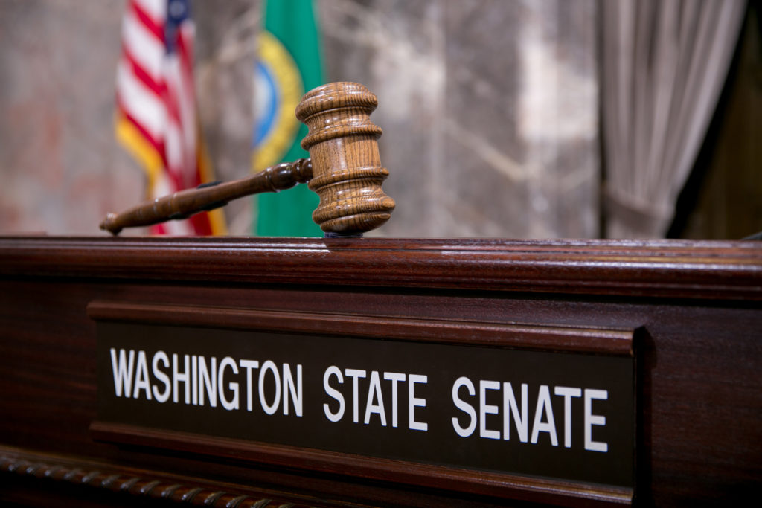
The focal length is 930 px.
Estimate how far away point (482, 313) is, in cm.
60.1
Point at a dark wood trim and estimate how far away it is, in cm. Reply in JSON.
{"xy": [373, 327], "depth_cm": 62.2}
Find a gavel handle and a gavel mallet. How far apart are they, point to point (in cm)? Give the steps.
Gavel handle: at (209, 196), depth ≈ 71.0 cm
Gavel mallet: at (322, 171), depth ≈ 64.7 cm
Gap across the image ≈ 9.1 cm
Depth gap = 71.0 - 64.7 = 6.3 cm
Straight-line distance = sqrt(gap across the image^2 + depth gap^2) = sqrt(9.1^2 + 6.3^2) = 11.1 cm
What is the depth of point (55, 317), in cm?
75.0
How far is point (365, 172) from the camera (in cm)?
63.8
